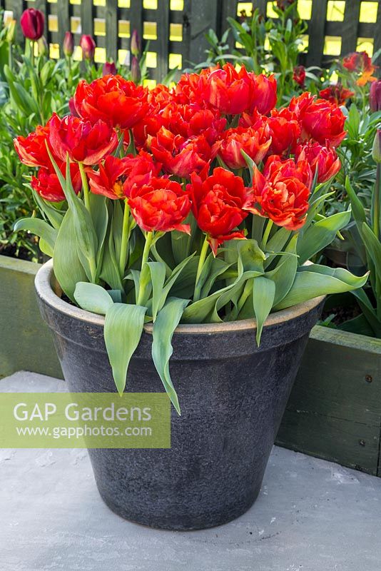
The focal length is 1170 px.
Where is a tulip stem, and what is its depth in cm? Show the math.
Pixel: (124, 239)
Edges: (122, 279), (126, 200)
Span in the image = √((126 - 122)² + (279 - 200)²) = 79 px
Physical span ≈ 9.7 cm
Distance from the camera = focal length · physical span / span in the image = 1170 · 9.7 / 79 = 143.7 cm
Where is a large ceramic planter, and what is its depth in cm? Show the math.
Pixel: (209, 410)
Edges: (42, 313), (271, 446)
Span in the image = √((271 - 42)² + (446 - 313)²) = 265 px
Physical span ≈ 34.6 cm
Distance from the camera = focal length · physical span / span in the image = 1170 · 34.6 / 265 = 152.8 cm
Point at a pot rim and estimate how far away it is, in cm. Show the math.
Pixel: (182, 328)
Edges: (38, 296), (315, 307)
Span in the image = √((315 - 38)² + (307 - 296)²) = 277 px
Physical span ≈ 34.8 cm
Distance from the camera = focal length · physical span / span in the image = 1170 · 34.8 / 277 = 147.0 cm
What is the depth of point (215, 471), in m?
1.562
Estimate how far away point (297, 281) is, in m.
1.482
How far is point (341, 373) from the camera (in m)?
1.727
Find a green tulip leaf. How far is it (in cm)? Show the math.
Pixel: (165, 342)
Edges: (169, 297), (178, 412)
Span in the image = √((178 - 169)² + (412 - 297)²) = 115 px
Physical span ≈ 13.7 cm
Distance from the camera = focal length · physical span / span in the image = 1170 · 13.7 / 115 = 139.4 cm
